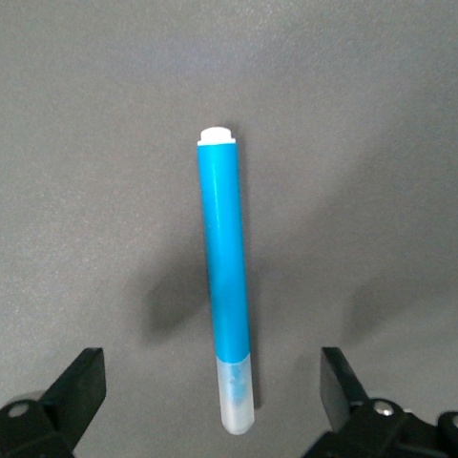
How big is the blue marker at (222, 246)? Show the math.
Physical size ≈ 13.3 cm
Edge pixels: (215, 127), (235, 433)
Size in pixels = √((235 − 215)² + (433 − 127)²) = 307 px
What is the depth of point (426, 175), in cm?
15.3
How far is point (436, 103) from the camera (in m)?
0.15
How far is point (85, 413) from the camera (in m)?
0.13
